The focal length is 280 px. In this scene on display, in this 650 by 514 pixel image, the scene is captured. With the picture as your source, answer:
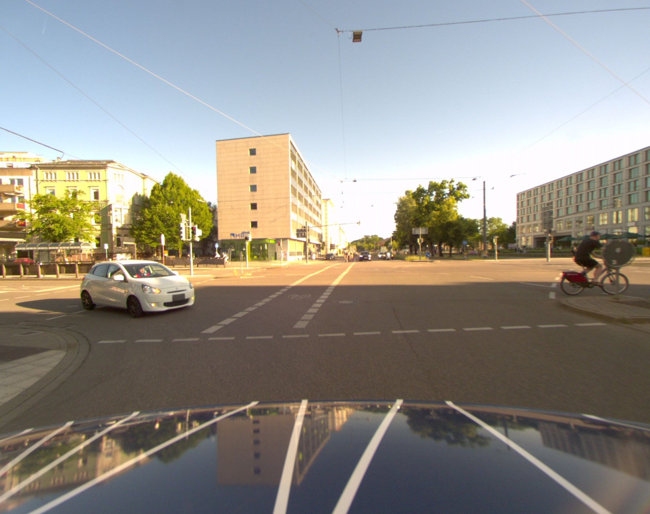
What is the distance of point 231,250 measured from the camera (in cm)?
4670

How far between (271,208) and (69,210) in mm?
30168

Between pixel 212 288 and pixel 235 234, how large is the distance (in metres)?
36.2

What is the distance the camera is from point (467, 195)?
59756mm

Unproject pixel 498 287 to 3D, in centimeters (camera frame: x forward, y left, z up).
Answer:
(1167, -687, -122)

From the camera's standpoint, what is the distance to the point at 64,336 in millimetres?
5830

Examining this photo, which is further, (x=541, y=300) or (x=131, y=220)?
(x=131, y=220)

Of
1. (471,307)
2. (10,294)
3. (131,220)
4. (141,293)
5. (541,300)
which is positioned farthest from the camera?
(131,220)

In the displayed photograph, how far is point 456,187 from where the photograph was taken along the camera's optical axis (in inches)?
2415

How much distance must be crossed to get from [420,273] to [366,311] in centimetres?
1183

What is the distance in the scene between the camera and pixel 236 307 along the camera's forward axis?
877 cm

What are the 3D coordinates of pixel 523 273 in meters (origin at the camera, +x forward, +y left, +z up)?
(17.43, -11.63, -0.98)

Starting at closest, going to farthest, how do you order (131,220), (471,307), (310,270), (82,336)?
(82,336) < (471,307) < (310,270) < (131,220)

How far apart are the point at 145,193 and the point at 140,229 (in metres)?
12.2

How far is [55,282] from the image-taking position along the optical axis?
1610 centimetres

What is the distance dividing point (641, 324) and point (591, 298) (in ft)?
13.0

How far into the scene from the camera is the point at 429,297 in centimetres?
966

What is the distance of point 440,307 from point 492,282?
668cm

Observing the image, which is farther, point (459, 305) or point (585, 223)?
point (585, 223)

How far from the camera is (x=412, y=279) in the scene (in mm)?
14954

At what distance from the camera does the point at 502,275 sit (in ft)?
53.9

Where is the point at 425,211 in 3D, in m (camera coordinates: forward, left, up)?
(63.28, -21.93, 9.86)

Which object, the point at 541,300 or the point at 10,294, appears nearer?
the point at 541,300
